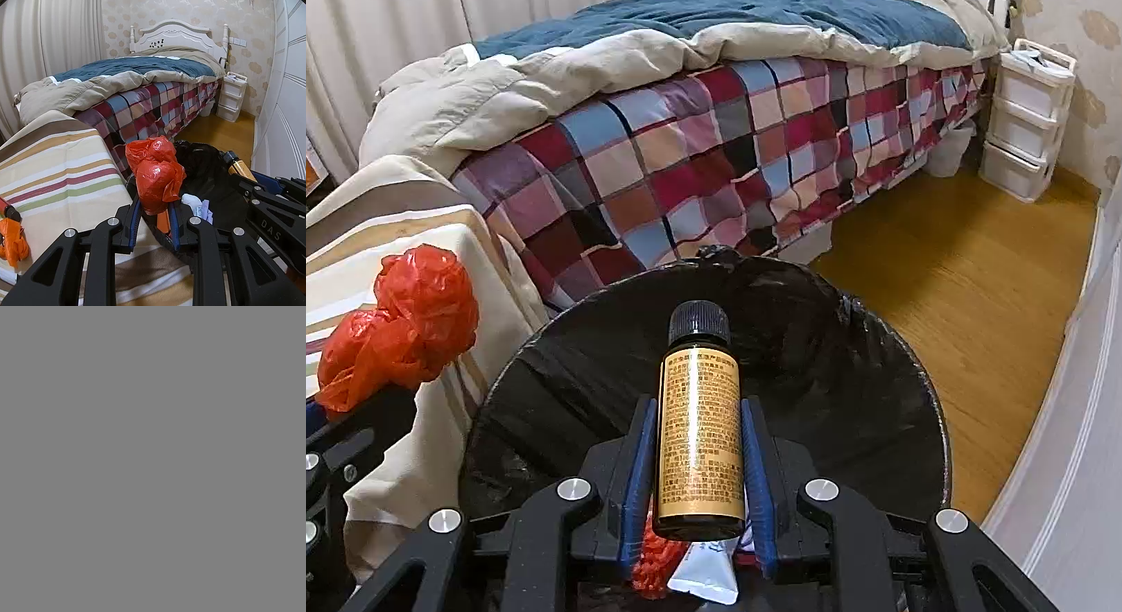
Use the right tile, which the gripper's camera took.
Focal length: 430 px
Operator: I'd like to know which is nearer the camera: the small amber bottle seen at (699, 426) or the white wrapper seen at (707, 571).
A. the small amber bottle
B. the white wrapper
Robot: A.
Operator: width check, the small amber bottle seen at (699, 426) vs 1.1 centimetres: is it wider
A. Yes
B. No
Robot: A.
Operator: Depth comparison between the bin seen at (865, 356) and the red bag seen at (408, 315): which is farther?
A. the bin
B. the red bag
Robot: A.
